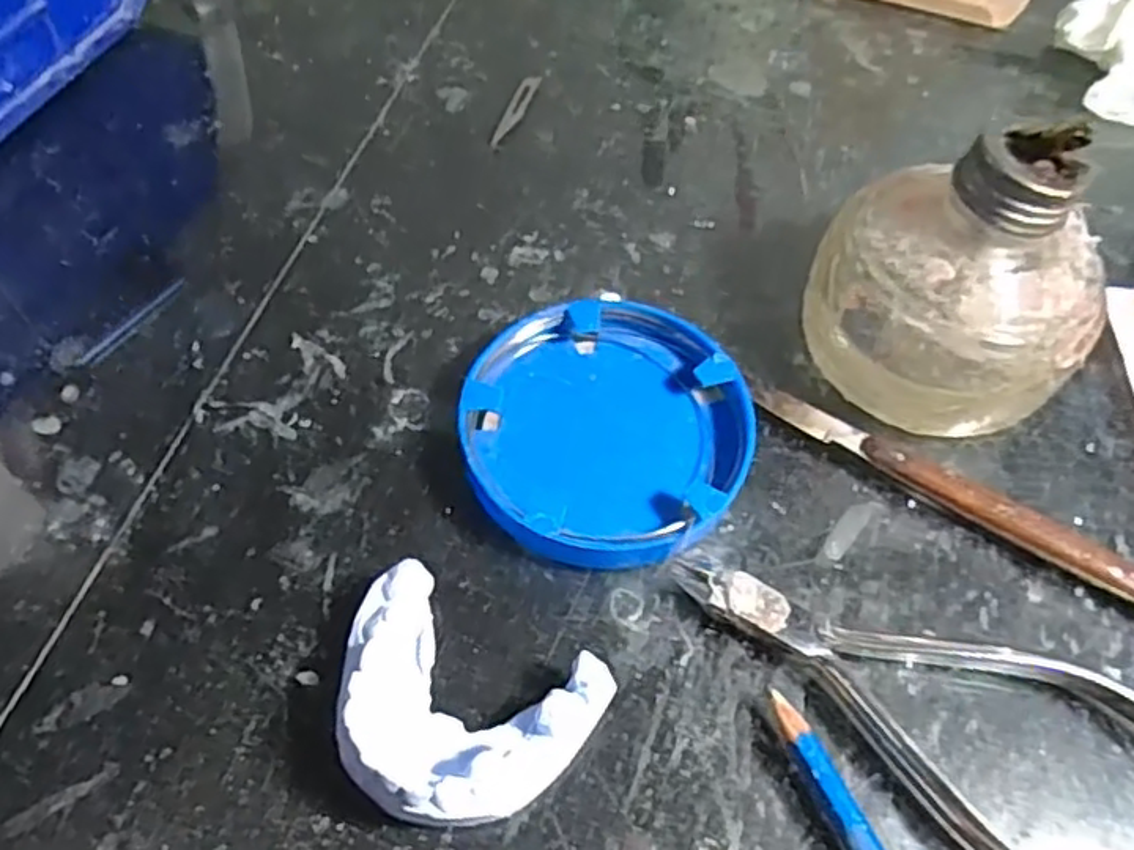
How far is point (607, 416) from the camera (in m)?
0.24
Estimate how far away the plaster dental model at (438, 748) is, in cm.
20.2
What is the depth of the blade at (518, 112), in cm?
32.9
